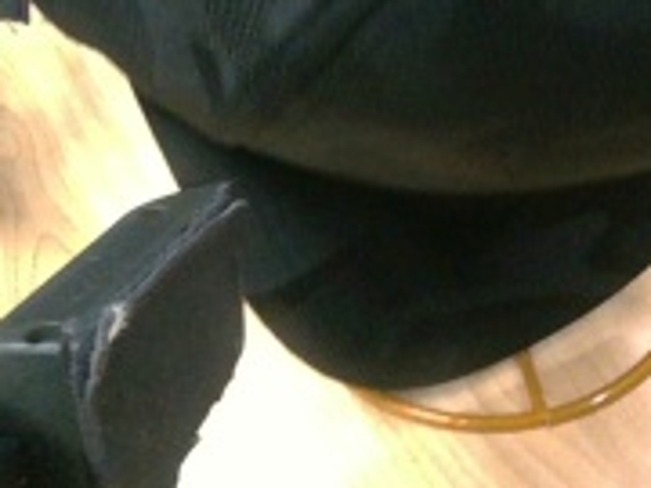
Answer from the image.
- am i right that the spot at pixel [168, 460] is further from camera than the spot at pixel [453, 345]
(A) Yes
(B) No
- (B) No
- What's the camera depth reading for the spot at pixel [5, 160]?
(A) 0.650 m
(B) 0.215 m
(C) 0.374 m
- (C) 0.374 m
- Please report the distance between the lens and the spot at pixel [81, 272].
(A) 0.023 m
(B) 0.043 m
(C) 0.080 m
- (C) 0.080 m
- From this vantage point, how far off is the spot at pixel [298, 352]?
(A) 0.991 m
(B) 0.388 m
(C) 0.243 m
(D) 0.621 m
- (C) 0.243 m
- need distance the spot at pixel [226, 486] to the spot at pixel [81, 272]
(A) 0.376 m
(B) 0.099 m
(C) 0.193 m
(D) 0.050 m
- (C) 0.193 m
